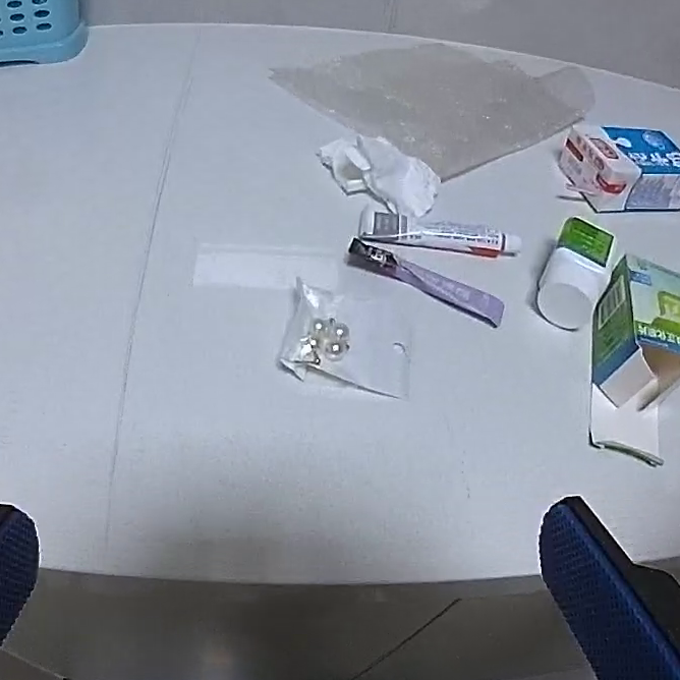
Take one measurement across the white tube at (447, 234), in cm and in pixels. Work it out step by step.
Real span ≈ 11.0 cm
Edge pixels: (360, 224), (521, 244)
Apparent span = √((521 - 360)² + (244 - 224)²) = 162 px
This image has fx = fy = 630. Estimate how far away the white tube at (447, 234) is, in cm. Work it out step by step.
Depth = focal length · real span / apparent span = 630 · 11.0 / 162 = 42.8 cm
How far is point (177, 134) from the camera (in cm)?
46.7
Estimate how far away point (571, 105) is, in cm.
53.7
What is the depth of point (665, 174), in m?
0.43
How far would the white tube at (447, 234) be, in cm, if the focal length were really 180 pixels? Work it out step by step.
Depth = focal length · real span / apparent span = 180 · 11.0 / 162 = 12.2 cm
